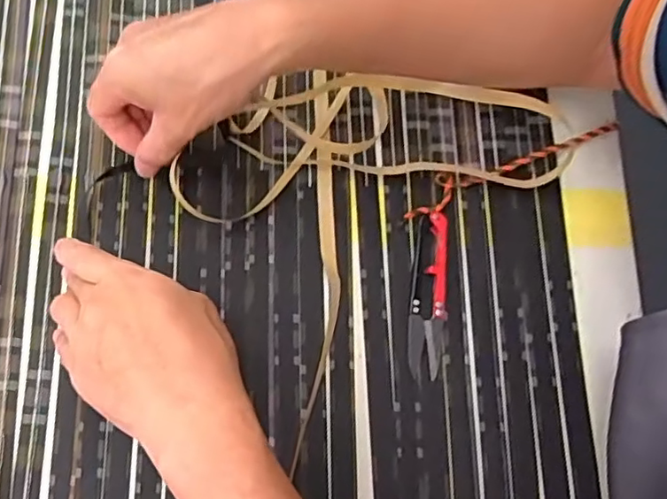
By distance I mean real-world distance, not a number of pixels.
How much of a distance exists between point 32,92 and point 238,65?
177 millimetres

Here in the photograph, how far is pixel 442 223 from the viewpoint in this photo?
401 mm

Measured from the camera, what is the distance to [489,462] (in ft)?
1.20

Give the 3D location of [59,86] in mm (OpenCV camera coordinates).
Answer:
(-193, -114, 397)

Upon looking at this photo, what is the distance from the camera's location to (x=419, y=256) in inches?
15.64

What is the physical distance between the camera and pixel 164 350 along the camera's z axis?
258mm

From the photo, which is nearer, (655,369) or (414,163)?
(655,369)

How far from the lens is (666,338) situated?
1.079 feet

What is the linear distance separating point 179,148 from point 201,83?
0.05 m

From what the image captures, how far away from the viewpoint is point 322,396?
361 millimetres

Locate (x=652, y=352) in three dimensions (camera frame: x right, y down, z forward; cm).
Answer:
(16.1, 5.6, 33.6)

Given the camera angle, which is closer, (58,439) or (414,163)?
(58,439)

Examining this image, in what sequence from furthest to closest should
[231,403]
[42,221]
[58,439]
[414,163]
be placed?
[414,163] > [42,221] > [58,439] > [231,403]

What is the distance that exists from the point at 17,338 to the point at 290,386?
17.6 centimetres

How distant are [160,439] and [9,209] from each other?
21.3cm

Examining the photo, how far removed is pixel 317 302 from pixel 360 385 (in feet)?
0.19

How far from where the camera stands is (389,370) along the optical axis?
1.224 feet

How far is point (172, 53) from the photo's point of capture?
12.18 inches

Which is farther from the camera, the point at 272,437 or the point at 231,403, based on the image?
the point at 272,437

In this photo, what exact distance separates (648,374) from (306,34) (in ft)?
0.83

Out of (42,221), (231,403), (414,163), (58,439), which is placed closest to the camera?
(231,403)

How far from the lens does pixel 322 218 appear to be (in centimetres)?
39.7

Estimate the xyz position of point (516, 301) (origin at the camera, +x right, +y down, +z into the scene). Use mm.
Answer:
(113, 36, 402)
